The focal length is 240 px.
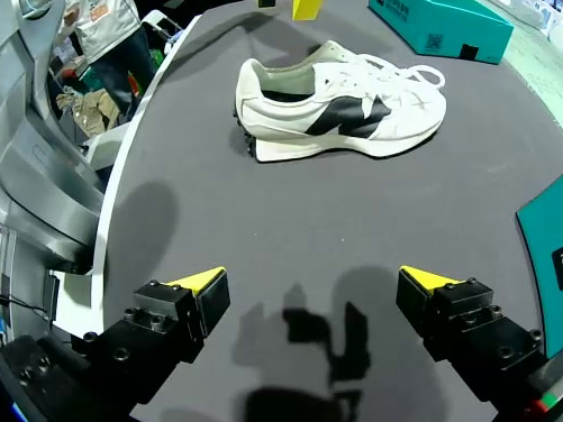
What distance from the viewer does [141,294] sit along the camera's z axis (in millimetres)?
74

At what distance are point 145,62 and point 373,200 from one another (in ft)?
4.205

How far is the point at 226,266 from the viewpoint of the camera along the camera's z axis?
26.4 cm

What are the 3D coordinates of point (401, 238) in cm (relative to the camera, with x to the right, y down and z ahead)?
(13.3, 3.3, 24.2)

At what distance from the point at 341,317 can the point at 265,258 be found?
10.2 cm

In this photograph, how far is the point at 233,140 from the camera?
341 mm

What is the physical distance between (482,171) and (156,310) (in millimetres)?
389

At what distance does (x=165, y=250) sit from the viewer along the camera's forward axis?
28.5cm

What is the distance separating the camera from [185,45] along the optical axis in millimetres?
555

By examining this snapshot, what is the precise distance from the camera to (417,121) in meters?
0.257

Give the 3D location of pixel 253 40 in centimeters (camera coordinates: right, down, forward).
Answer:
(-8.5, -41.8, 48.2)

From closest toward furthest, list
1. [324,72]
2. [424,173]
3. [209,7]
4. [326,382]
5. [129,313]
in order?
[129,313]
[326,382]
[324,72]
[424,173]
[209,7]

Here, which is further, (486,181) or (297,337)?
(486,181)

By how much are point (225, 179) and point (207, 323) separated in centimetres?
24.3

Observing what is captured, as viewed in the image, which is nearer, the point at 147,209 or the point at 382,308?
the point at 382,308

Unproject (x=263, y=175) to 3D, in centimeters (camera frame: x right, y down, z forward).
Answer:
(-2.4, -4.5, 30.5)

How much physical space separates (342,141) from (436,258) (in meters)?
0.184

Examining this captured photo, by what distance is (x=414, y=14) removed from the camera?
326mm

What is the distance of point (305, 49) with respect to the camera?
42.6 centimetres

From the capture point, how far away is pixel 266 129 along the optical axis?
0.262 metres

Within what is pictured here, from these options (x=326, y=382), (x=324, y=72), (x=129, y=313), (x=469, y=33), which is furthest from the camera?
(x=469, y=33)

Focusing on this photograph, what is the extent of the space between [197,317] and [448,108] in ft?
1.455

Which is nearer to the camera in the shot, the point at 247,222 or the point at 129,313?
the point at 129,313
